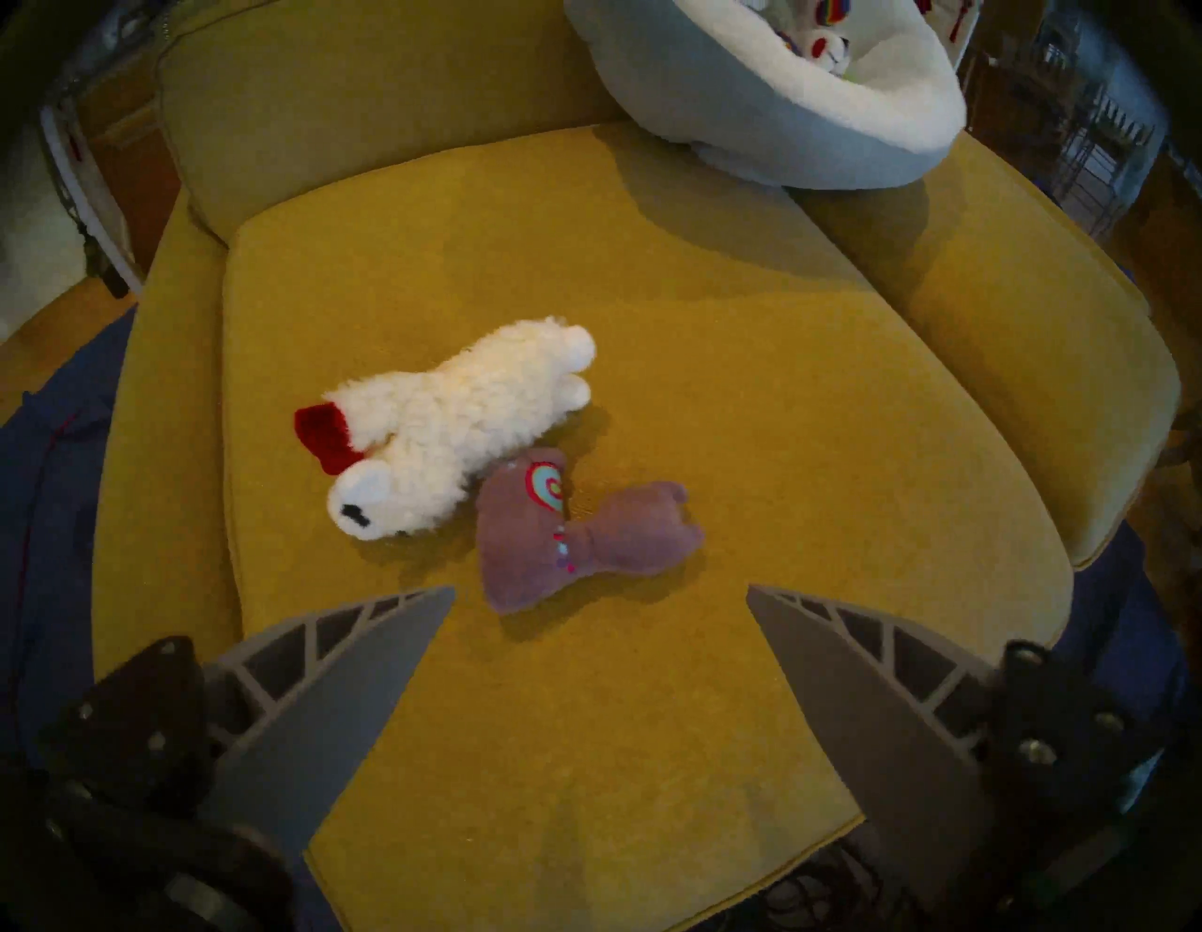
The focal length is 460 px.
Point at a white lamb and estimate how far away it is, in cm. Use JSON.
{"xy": [402, 438], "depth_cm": 21.4}
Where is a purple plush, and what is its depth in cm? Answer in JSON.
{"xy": [536, 551], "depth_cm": 21.5}
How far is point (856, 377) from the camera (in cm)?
32.7
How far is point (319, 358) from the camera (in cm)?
31.1
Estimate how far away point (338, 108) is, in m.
0.41
